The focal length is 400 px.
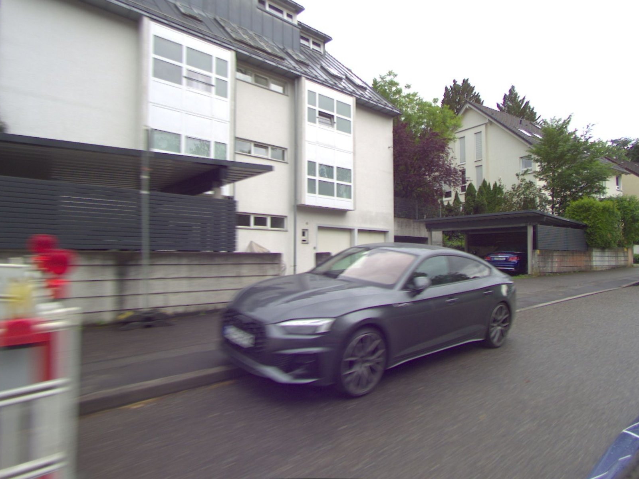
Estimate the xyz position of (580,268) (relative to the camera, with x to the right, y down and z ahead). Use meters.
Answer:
(12.32, 1.23, 17.61)

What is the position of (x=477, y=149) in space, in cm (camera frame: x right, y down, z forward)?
(1483, -761, 3429)

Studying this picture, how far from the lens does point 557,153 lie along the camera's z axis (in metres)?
22.2

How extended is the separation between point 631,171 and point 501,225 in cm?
2917

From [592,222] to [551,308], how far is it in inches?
515

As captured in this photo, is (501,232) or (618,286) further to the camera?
(501,232)

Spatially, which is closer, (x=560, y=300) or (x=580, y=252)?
(x=560, y=300)

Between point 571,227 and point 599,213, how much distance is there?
215 centimetres

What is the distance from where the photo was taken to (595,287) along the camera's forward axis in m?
12.0

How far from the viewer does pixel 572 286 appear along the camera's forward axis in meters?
12.3

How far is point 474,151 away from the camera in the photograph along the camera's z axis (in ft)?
109

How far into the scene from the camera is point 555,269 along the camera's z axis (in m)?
16.3

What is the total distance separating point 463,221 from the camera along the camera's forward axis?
63.0ft

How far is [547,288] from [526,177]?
15999 mm

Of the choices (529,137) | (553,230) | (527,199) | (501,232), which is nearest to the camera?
(553,230)

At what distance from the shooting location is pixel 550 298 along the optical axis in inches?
385

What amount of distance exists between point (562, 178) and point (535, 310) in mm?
17370

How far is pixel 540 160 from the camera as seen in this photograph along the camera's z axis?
24.0m

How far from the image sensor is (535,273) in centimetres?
1577

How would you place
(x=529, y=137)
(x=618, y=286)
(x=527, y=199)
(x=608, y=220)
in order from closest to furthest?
(x=618, y=286) → (x=608, y=220) → (x=527, y=199) → (x=529, y=137)

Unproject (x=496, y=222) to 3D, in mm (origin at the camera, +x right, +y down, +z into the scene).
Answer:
(8641, -732, 17982)

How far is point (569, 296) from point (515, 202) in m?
17.0

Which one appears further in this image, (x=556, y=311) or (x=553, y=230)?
(x=553, y=230)
